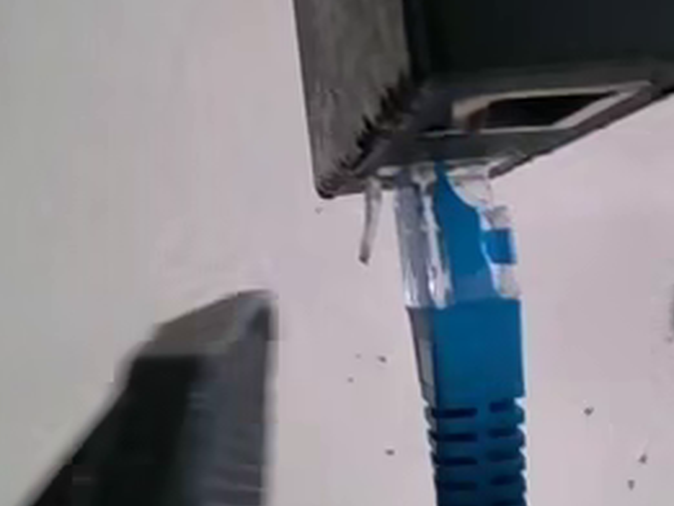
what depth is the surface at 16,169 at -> Approximately 21.3 centimeters.
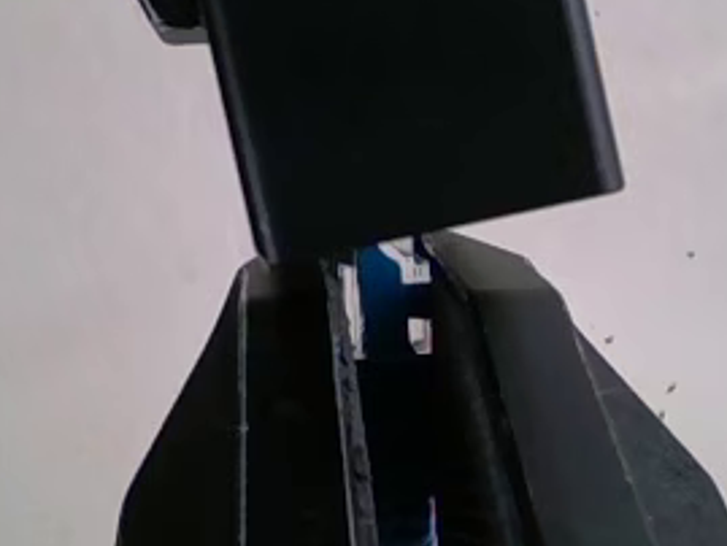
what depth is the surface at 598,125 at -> Approximately 7.4 centimeters.
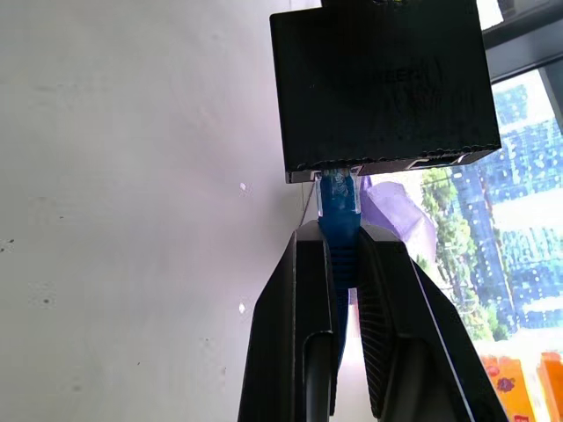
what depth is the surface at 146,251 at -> Approximately 16.5 centimeters.
